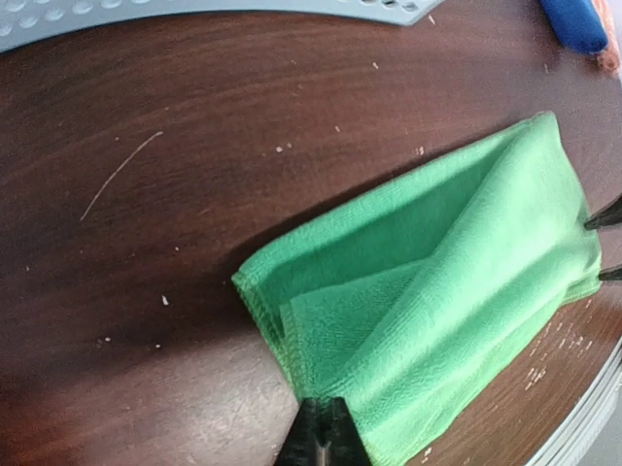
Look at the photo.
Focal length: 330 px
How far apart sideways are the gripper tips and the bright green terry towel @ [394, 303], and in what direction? 3.4 cm right.
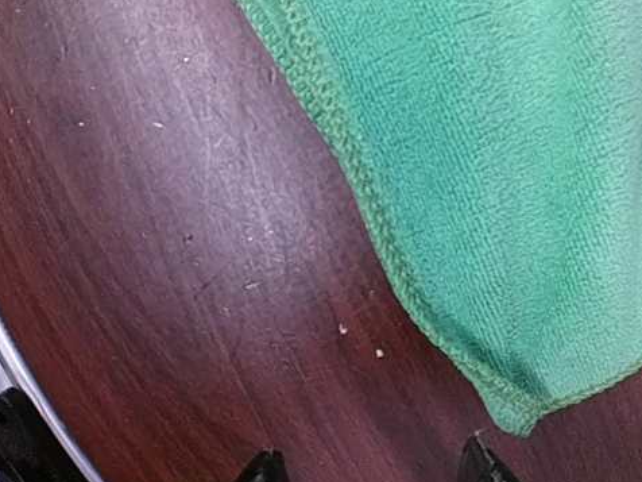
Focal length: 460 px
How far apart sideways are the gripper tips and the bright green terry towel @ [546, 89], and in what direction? 4.1 cm right.
